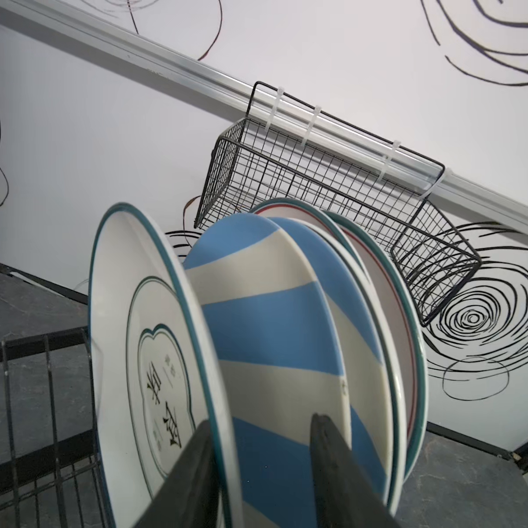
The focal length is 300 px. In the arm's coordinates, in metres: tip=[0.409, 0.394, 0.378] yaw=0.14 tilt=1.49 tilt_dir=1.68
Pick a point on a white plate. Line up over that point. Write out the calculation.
White plate: at (135, 348)
Going straight down, the gripper lands at: (247, 472)
Gap right in the picture ≈ -0.062 m
Gap up in the picture ≈ 0.064 m
Picture right, in the arm's axes = (cos(yaw), sin(yaw)) = (cos(0.14), sin(0.14)) = (0.990, 0.140)
Picture up, in the arm's axes = (-sin(yaw), cos(yaw)) = (-0.140, 0.990)
Move = gap right * picture right + gap up * picture up = -0.062 * (0.990, 0.140) + 0.064 * (-0.140, 0.990) = (-0.070, 0.055) m
New position = tip + move = (0.409, 0.394) + (-0.070, 0.055) = (0.339, 0.449) m
Length of the move = sqrt((-0.070)^2 + 0.055^2) = 0.089 m
Lined up before the move (within 0.02 m)? 0.089 >= 0.02, so no
